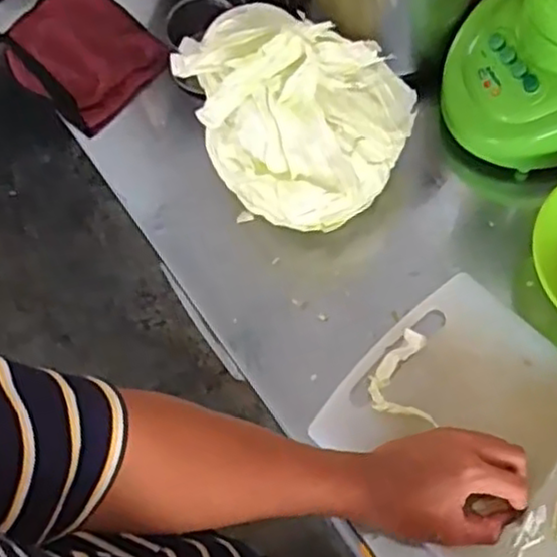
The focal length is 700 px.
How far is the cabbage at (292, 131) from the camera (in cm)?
60.8
